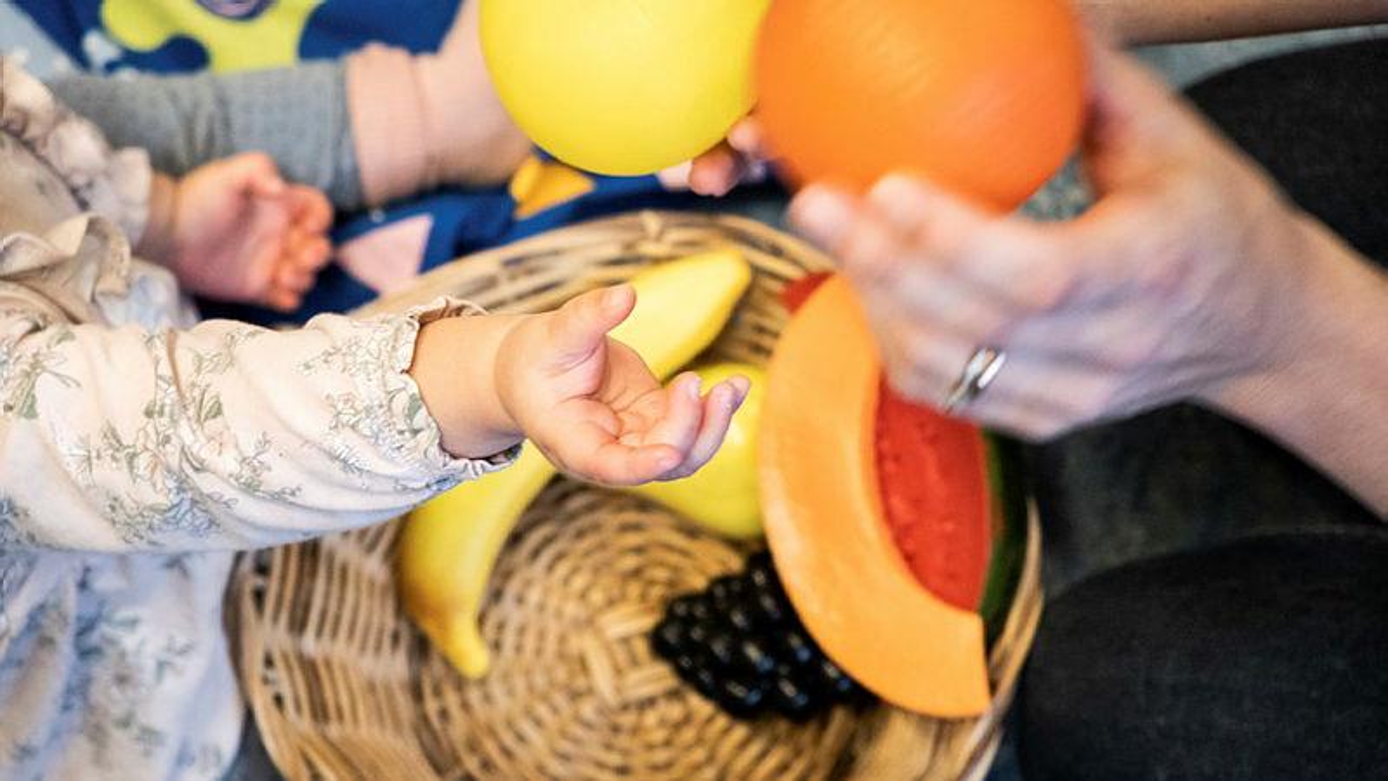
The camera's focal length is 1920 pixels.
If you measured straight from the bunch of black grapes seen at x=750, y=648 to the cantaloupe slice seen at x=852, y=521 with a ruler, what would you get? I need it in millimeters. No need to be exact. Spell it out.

sixty-three millimetres

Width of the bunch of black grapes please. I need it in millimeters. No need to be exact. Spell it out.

fifty millimetres

